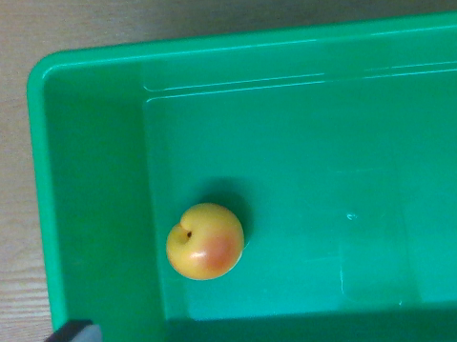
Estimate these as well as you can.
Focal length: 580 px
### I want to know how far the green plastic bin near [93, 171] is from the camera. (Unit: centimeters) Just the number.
42.6

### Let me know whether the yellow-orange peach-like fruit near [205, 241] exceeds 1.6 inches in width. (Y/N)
Y.

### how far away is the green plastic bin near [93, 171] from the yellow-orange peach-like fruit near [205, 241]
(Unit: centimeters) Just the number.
9.9

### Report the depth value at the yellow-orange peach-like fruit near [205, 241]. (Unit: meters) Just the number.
0.450

